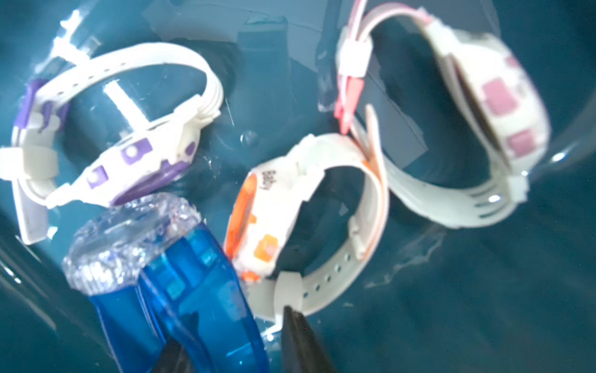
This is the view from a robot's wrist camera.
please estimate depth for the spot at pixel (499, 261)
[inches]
4.3in
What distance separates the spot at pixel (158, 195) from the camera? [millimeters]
86mm
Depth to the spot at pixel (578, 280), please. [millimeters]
95mm
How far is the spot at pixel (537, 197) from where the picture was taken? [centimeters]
11.3cm
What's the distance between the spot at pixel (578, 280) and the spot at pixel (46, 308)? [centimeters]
17.3cm
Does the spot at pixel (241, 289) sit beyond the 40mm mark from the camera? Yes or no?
yes
